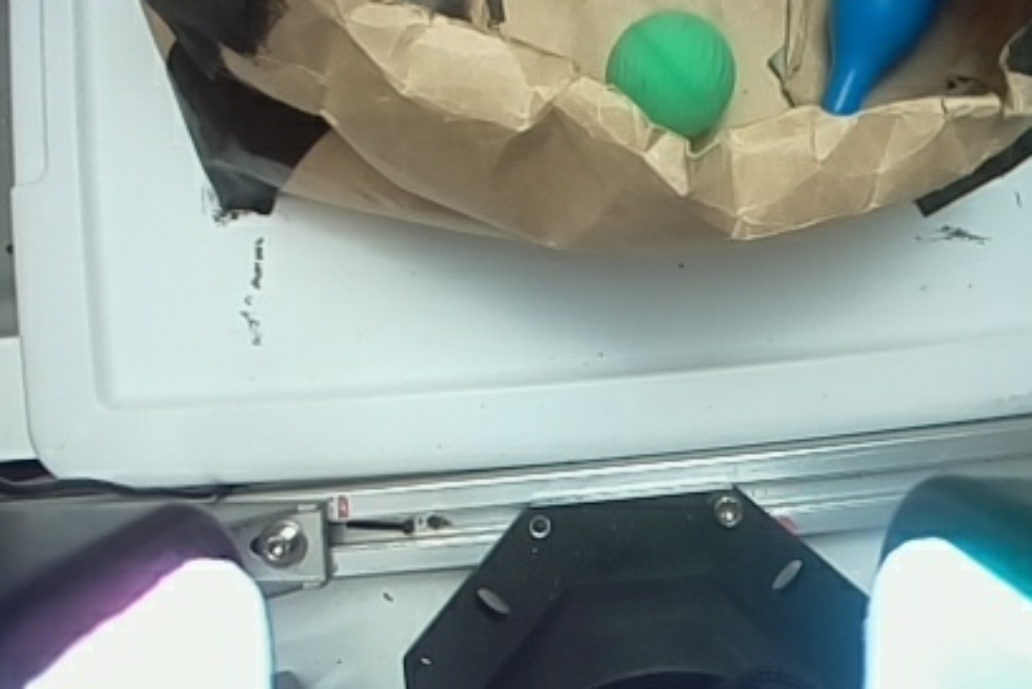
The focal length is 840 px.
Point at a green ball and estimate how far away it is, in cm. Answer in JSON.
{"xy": [674, 69], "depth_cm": 26.8}
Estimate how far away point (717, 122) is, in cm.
28.4
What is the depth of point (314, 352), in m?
0.278
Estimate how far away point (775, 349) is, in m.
0.279
